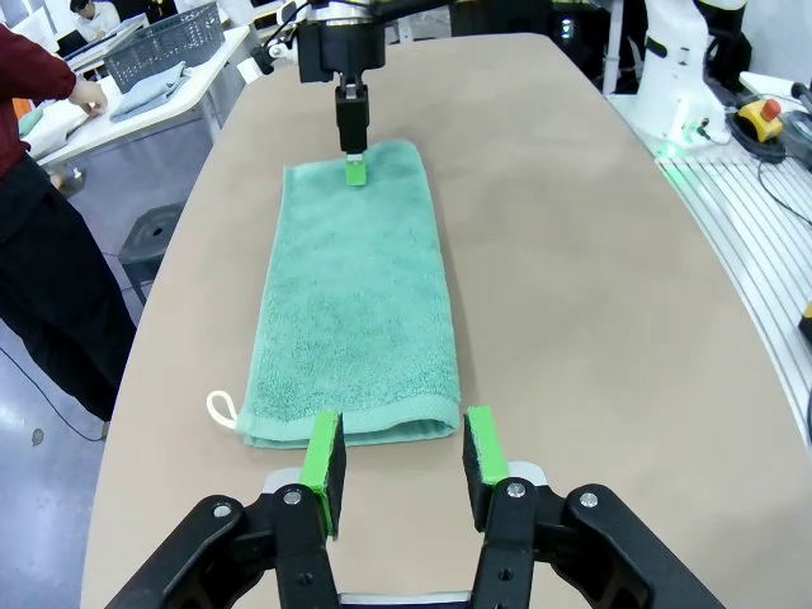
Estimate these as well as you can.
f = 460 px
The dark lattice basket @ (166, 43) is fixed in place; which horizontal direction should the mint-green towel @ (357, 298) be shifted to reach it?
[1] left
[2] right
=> [1] left
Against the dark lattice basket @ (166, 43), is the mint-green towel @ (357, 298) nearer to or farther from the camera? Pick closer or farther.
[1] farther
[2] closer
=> [2] closer
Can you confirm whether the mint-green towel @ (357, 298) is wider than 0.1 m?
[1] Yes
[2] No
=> [1] Yes
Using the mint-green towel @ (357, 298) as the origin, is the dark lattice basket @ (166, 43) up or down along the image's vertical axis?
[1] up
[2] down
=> [1] up
